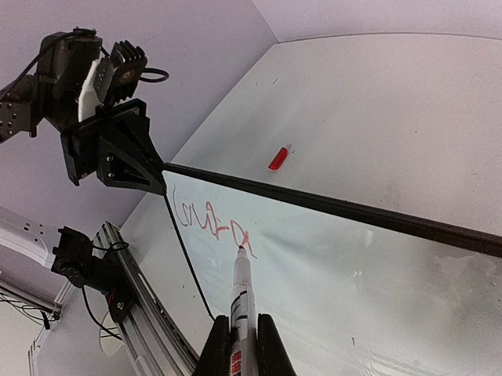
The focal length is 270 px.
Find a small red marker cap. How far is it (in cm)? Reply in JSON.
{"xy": [278, 157], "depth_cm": 44.4}
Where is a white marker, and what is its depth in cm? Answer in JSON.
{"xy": [241, 291], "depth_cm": 10.9}
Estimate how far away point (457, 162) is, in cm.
26.1
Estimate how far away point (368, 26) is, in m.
0.534
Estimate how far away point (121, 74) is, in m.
0.188
